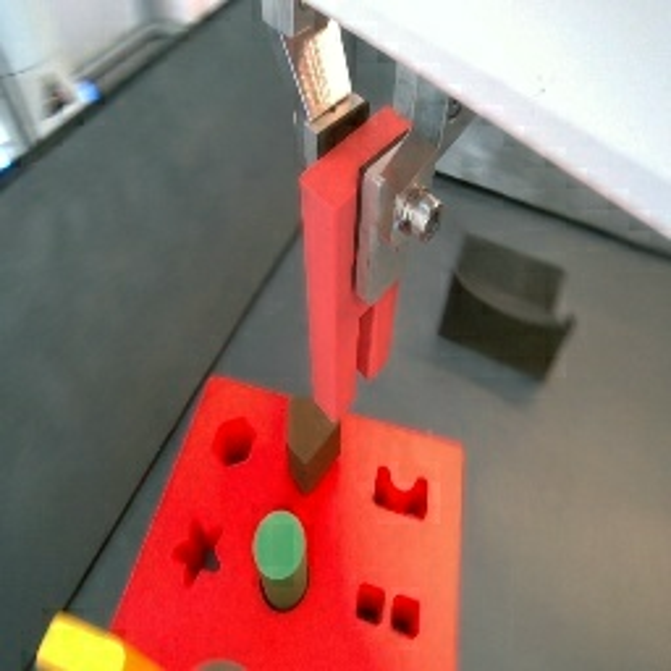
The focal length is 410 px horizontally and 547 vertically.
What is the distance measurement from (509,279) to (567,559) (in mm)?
241

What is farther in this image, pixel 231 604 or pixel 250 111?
pixel 250 111

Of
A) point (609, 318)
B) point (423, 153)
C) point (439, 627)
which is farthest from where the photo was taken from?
point (609, 318)

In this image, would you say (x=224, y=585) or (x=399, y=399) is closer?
(x=224, y=585)

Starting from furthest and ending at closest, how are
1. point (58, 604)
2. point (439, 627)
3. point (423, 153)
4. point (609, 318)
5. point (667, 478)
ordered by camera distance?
point (609, 318) > point (667, 478) > point (58, 604) > point (439, 627) > point (423, 153)

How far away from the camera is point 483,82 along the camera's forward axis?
0.240 ft

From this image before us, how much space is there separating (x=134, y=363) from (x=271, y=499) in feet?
0.559

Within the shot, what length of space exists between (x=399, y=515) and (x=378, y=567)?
0.115 feet

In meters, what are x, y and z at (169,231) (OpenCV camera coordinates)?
(-0.164, -0.083, 0.423)

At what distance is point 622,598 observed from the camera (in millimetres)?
334

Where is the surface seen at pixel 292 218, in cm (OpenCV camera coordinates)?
(-4.7, -11.9, 54.4)

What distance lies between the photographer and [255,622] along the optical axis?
0.280 metres

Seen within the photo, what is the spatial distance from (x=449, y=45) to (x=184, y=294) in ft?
1.289

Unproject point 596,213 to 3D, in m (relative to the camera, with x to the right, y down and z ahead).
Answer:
(0.364, -0.127, 0.551)

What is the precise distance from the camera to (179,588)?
0.291 meters

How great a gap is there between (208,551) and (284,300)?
237 millimetres

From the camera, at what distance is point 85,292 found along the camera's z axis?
362 mm

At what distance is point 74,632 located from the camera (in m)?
0.186

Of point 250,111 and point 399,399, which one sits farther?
point 250,111

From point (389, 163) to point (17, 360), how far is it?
1.104 ft

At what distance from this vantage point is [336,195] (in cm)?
11.9

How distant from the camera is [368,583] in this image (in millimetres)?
293

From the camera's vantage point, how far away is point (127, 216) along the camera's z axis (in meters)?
0.396
